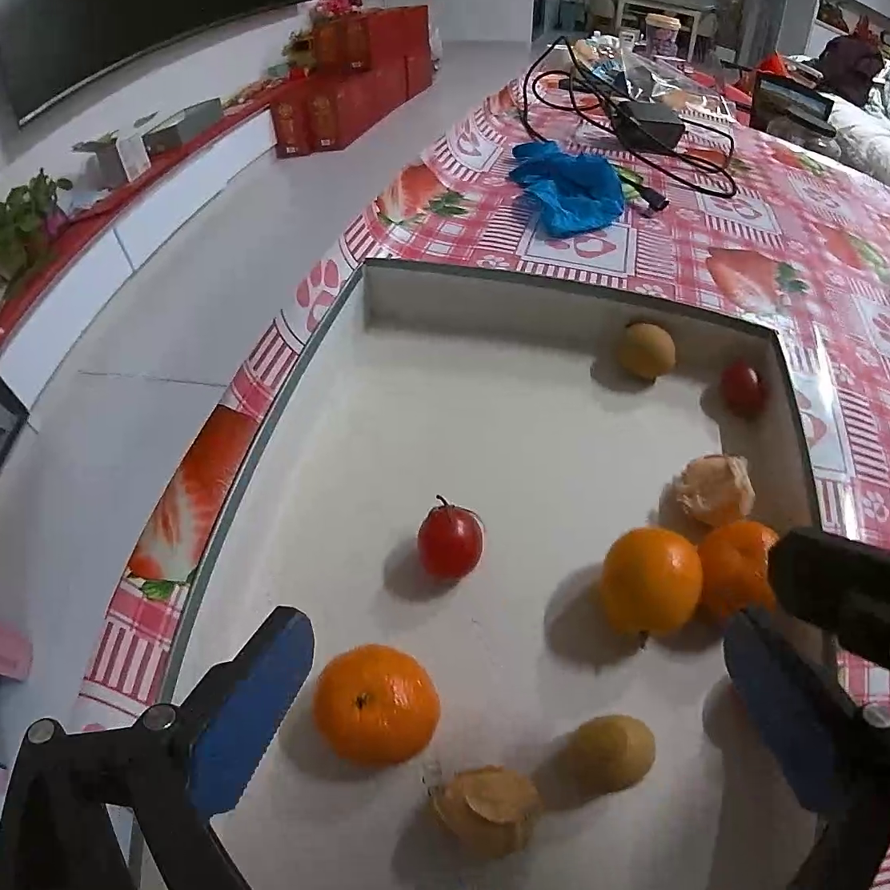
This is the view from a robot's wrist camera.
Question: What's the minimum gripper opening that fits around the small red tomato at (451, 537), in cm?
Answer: 2.2 centimetres

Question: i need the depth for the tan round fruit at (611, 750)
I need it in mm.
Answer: 122 millimetres

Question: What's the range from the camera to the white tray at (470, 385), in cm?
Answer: 22.2 centimetres

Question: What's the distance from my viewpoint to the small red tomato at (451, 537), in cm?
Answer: 15.8 centimetres

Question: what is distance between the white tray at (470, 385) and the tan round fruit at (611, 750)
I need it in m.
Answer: 0.163 metres

